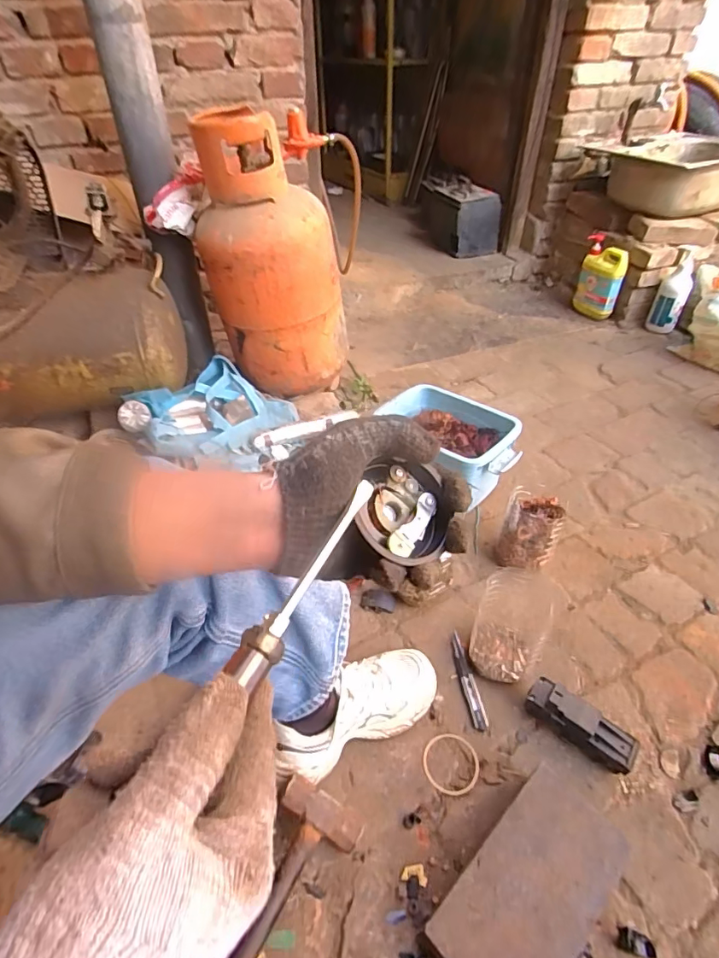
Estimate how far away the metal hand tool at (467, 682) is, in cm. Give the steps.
Edge pixels: (453, 633), (483, 733)
Physical size parallel to the image plane ≈ 15.3 cm
Size in the image = √((483 - 453)² + (733 - 633)²) = 104 px
Focal length ≈ 490 px
Distance from the camera = focal length · physical size / size in the image = 490 · 15.3 / 104 = 72.1 cm
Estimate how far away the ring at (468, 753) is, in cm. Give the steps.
Edge pixels: (451, 732), (451, 797)
Physical size parallel to the image plane ≈ 8.5 cm
Size in the image = 797 - 732 = 65 px
Distance from the camera = focal length · physical size / size in the image = 490 · 8.5 / 65 = 64.1 cm
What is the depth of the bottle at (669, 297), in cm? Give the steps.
Edge pixels: (690, 251), (656, 333)
Physical size parallel to the image plane ≈ 27.4 cm
Size in the image = √((690 - 656)² + (333 - 251)²) = 89 px
Distance from the camera = focal length · physical size / size in the image = 490 · 27.4 / 89 = 150.9 cm
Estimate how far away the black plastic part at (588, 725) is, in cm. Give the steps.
Edge pixels: (529, 688), (634, 764)
Physical size parallel to the image plane ≈ 17.1 cm
Size in the image = √((634 - 529)² + (764 - 688)²) = 130 px
Distance from the camera = focal length · physical size / size in the image = 490 · 17.1 / 130 = 64.5 cm
